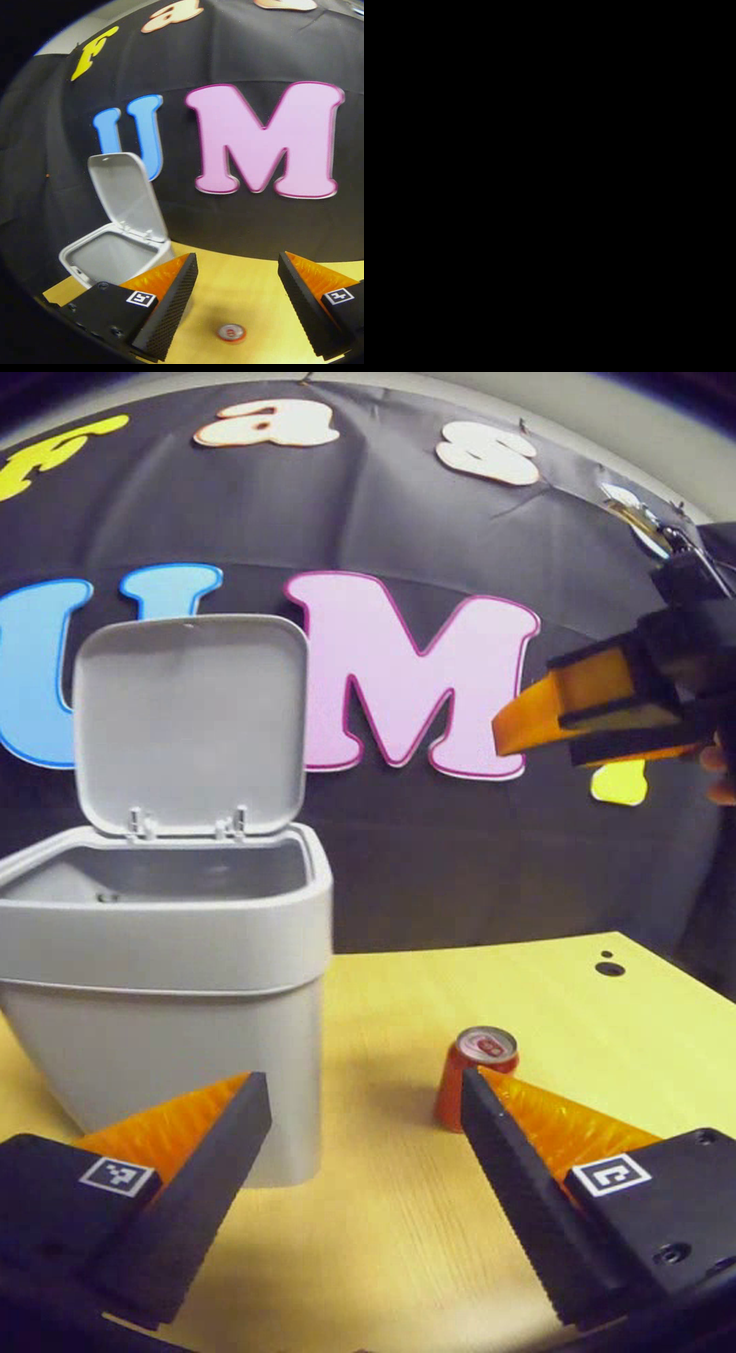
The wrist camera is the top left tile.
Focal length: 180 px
| est. distance the spot at pixel <322, 133> to the spot at pixel <310, 191> (millimeters) | 163 |
| the spot at pixel <133, 88> distance from lens (millimeters) | 461 |
| depth reading for the spot at pixel <207, 312> (millimeters) | 349 |
| direct distance the spot at pixel <133, 88>–the spot at pixel <207, 312> (millimeters) | 782 |
| the spot at pixel <310, 191> depth (from camera) (millimeters) | 323 |
| measured distance the spot at pixel <119, 195> to the spot at pixel <329, 187> (millimeters) | 464 |
| farther item, the spot at pixel <322, 133> vs the spot at pixel <343, 233> | spot at pixel <343, 233> |
